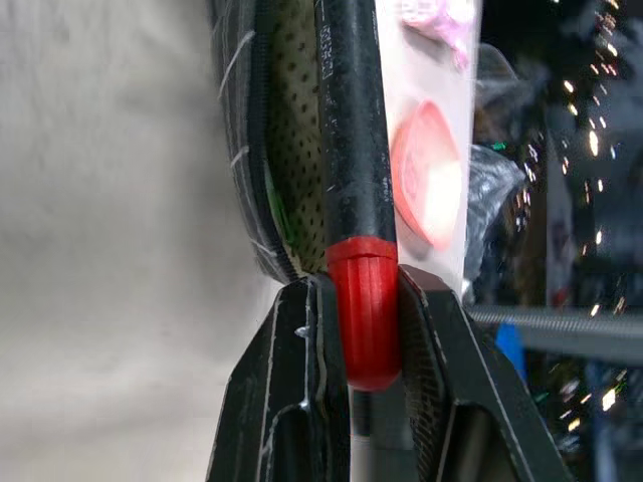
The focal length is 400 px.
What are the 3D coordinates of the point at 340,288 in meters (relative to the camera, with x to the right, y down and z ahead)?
(0.005, 0.011, 0.090)

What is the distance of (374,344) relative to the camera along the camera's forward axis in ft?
0.28

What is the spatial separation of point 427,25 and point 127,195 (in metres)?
0.40

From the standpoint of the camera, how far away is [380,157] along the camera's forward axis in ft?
0.33

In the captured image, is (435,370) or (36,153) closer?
(435,370)

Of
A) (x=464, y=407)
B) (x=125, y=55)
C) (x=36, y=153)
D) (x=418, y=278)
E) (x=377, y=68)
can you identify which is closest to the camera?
(x=464, y=407)

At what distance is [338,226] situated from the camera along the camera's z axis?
0.10 metres

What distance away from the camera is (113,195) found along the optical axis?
0.661 feet

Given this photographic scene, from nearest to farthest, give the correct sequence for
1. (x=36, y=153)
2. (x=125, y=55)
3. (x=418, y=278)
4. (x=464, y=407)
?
1. (x=464, y=407)
2. (x=418, y=278)
3. (x=36, y=153)
4. (x=125, y=55)

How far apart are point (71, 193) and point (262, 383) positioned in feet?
0.56

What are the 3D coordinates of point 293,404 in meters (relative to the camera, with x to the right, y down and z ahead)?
(-0.003, 0.024, 0.058)

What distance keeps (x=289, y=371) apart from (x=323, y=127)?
0.07 m

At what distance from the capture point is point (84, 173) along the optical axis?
7.53 inches

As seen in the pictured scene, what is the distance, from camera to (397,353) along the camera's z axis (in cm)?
8.6

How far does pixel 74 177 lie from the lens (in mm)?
188

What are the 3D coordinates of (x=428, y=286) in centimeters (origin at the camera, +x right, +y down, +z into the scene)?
(2.3, 0.9, 8.1)

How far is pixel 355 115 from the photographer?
0.10 metres

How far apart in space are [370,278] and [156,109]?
189mm

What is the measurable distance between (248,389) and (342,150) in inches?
2.44

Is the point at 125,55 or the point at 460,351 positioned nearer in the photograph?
the point at 460,351

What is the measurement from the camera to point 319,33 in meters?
0.11

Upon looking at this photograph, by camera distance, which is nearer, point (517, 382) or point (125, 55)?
point (517, 382)
